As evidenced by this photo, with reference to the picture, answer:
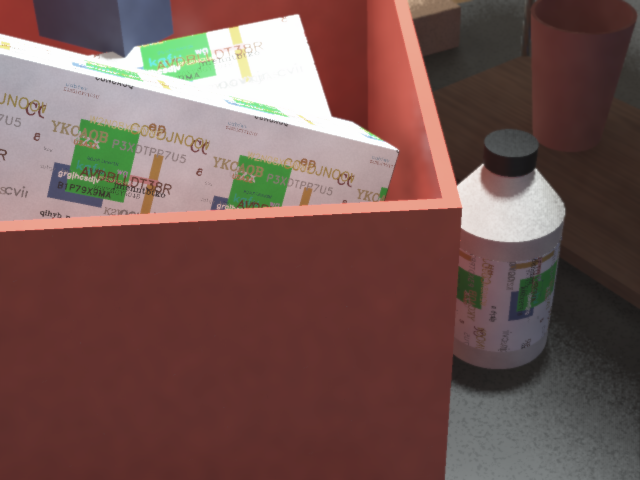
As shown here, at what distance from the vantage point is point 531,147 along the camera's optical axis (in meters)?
0.529

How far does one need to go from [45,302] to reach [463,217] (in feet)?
0.846

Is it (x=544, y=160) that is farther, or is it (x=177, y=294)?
(x=544, y=160)

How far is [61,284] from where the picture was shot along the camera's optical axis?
1.217 ft

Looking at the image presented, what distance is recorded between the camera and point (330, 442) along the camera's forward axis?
432 mm

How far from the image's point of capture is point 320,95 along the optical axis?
0.594 m

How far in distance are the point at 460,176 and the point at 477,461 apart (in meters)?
0.274

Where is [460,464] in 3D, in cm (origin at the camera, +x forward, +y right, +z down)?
(53.6, 7.9, 12.6)

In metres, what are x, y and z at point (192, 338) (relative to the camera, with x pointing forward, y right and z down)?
(0.391, -0.052, 0.040)

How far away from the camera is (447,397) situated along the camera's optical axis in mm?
417

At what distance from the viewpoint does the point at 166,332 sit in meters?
0.388

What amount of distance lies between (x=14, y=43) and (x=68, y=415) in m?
0.170

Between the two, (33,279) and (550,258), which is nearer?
(33,279)

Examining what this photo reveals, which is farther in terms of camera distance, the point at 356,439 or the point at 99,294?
the point at 356,439

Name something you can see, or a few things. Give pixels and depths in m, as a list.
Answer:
- cup (576, 68): 0.715 m

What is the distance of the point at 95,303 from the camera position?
14.86 inches

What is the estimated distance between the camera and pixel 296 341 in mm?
394

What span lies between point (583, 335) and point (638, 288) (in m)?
0.054
